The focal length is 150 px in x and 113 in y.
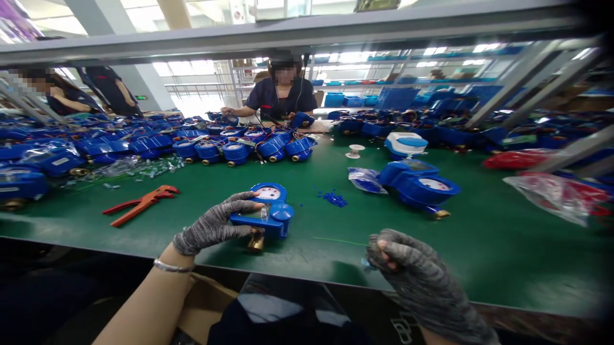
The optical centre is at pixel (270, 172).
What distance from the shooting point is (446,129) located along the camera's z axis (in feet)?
2.241

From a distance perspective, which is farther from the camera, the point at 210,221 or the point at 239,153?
the point at 239,153

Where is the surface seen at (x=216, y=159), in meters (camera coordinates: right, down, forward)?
(-0.217, -0.067, 0.595)

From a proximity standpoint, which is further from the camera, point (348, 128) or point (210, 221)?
point (348, 128)

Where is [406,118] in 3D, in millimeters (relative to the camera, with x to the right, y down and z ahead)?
(787, -410, 859)

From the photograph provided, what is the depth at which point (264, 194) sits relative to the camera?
34.1cm

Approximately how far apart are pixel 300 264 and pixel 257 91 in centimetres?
134.6

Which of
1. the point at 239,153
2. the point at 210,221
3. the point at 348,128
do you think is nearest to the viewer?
the point at 210,221

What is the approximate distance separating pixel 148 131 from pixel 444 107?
5.133 ft

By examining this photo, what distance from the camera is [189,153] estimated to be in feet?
2.020

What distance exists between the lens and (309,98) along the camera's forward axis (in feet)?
4.089

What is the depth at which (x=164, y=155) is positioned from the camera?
70.5 centimetres

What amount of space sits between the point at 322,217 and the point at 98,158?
1.014 m

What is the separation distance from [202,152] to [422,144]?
0.815m

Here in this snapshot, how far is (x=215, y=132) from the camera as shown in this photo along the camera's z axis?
0.771 meters

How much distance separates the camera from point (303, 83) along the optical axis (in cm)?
115.4

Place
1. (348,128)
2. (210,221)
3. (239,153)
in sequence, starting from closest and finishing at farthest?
1. (210,221)
2. (239,153)
3. (348,128)

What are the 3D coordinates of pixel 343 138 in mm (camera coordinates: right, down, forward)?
(421, -255, 866)

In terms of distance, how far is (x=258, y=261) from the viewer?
0.300m

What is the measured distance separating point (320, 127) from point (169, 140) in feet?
2.821

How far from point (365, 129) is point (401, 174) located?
0.556m

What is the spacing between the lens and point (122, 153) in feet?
2.216
